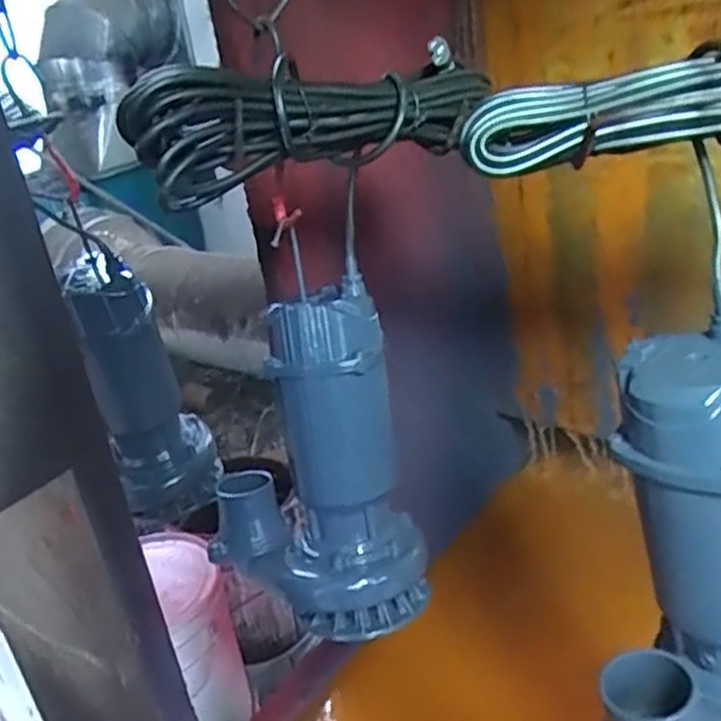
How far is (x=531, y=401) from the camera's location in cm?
161.7

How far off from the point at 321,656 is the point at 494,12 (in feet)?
3.882

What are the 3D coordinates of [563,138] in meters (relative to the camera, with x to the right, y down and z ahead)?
(0.148, -0.162, 0.543)

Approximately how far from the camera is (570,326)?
1489mm

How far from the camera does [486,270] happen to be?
138.5 centimetres

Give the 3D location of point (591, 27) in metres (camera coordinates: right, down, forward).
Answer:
(0.373, -0.538, 1.205)

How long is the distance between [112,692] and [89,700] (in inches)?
4.13

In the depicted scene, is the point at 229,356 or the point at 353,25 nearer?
the point at 353,25

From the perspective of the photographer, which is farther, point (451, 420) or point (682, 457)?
point (451, 420)

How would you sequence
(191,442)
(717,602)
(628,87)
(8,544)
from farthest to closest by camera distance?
(191,442) > (8,544) > (717,602) > (628,87)

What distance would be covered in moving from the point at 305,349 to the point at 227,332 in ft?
5.219

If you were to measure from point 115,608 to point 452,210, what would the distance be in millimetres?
856

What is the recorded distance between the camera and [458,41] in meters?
1.382

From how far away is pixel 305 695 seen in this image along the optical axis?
1309 mm

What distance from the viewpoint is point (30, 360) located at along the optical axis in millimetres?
521

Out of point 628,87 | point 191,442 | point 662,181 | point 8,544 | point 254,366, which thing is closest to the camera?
point 628,87

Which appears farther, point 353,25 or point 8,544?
point 353,25

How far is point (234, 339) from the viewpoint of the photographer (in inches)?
91.88

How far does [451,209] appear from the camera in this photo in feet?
4.139

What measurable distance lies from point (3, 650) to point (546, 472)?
1.238 metres

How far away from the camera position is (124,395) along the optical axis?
1.008 meters

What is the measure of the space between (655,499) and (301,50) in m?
0.572

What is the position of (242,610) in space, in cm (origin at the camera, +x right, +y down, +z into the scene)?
(-25.0, 52.7, 157.2)
